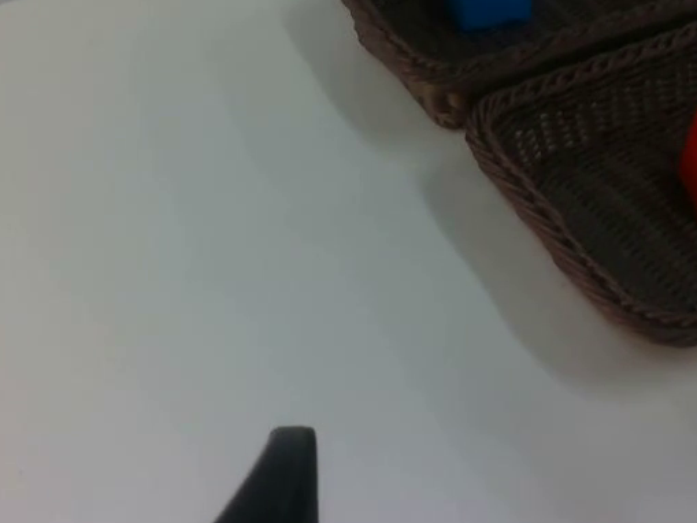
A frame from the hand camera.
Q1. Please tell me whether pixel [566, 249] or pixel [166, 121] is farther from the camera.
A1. Pixel [166, 121]

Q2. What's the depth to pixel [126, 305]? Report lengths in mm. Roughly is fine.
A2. 490 millimeters

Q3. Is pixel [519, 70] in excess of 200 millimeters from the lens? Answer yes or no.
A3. Yes

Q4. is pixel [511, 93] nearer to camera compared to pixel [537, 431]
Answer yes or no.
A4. No

